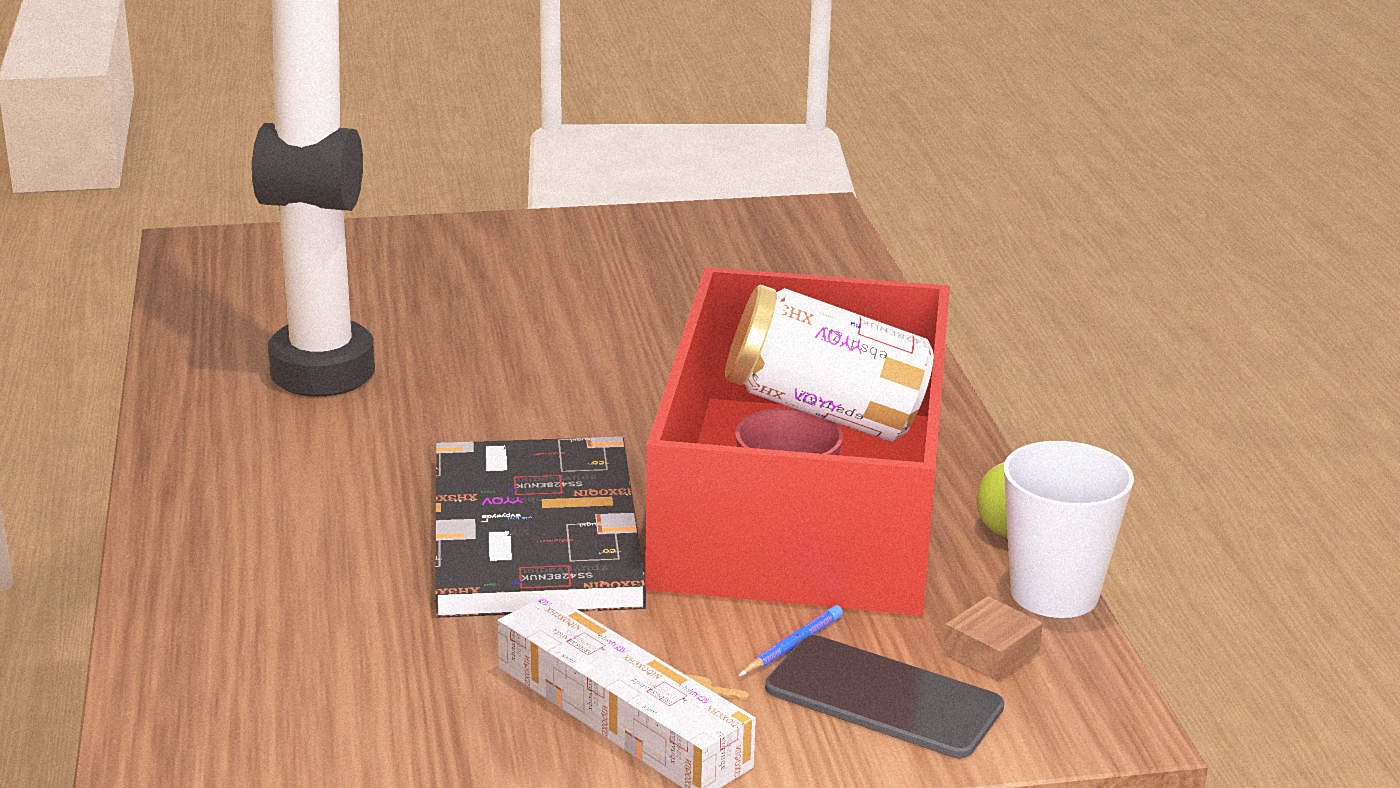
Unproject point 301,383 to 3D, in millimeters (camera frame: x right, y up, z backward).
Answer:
(-332, 9, -1787)

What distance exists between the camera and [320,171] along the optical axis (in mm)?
1707

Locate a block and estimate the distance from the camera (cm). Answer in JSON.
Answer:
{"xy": [992, 638], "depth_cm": 145.6}

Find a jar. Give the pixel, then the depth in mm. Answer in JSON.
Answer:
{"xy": [830, 362], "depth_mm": 1559}

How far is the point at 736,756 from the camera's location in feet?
4.424

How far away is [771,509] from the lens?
150.1cm

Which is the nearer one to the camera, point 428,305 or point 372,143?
point 428,305

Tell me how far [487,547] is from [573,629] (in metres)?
0.151

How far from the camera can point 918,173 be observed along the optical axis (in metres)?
4.163

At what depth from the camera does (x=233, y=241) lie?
6.794ft

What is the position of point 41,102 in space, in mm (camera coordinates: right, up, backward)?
(-1202, 532, -3913)

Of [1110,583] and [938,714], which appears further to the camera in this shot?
[1110,583]

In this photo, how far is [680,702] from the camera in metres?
1.360

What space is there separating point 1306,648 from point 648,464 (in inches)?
60.23

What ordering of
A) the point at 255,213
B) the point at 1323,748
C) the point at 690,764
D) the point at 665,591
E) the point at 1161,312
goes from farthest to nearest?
the point at 255,213
the point at 1161,312
the point at 1323,748
the point at 665,591
the point at 690,764

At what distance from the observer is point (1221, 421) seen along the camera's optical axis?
129.78 inches

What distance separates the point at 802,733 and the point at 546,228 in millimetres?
839

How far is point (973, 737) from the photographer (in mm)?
1386

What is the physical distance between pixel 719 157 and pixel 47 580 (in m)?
1.072
